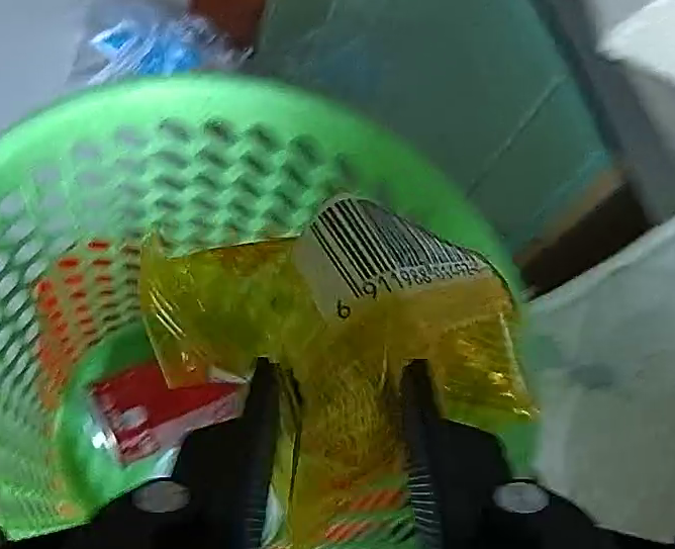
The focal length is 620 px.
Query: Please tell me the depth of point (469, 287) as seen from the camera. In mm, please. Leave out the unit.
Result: 135
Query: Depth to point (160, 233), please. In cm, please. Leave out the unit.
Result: 35.6
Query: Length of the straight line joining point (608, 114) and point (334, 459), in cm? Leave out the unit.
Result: 28.0
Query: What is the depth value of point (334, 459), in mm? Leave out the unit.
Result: 120
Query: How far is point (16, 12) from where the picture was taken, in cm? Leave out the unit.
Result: 111.5
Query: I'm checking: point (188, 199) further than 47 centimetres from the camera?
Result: No
